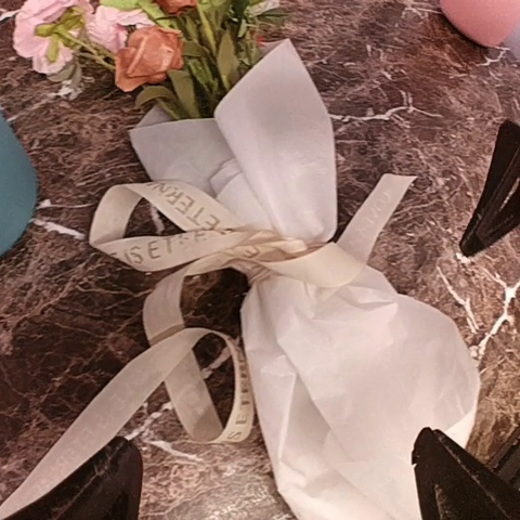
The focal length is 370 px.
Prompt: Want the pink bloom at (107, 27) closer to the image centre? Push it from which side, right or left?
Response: Left

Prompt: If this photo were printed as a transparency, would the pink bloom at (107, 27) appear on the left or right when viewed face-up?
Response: Left

